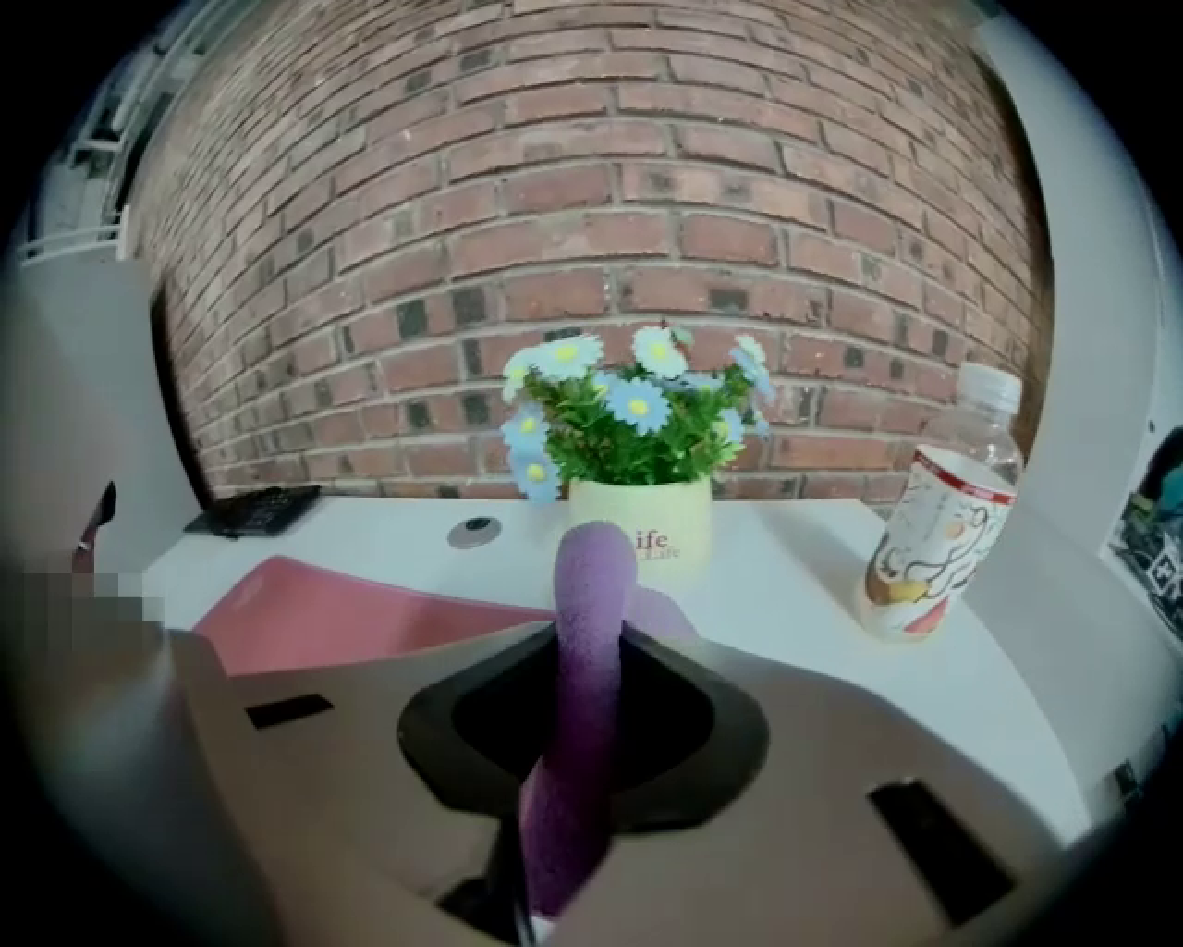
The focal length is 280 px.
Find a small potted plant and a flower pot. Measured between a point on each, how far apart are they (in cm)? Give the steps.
Small potted plant: at (642, 461), depth ≈ 18.8 cm
Flower pot: at (662, 518), depth ≈ 19.1 cm
Difference in the image plane ≈ 4.2 cm
Depth difference = 19.1 - 18.8 = 0.3 cm
Distance = √(difference in the image plane² + depth difference²) = √(4.2² + 0.3²) = 4.2 cm
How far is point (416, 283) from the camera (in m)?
0.249
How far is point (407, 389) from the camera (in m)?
0.306
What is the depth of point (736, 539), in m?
0.248
